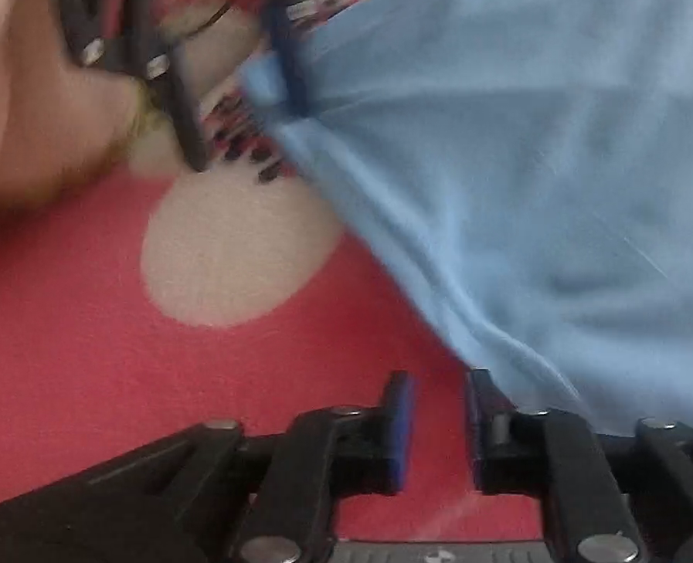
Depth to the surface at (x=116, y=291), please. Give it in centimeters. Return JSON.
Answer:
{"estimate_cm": 26.2}
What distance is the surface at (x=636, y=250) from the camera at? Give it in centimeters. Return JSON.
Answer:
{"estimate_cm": 19.4}
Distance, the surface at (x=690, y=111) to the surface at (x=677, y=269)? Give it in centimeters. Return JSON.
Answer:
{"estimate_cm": 7.7}
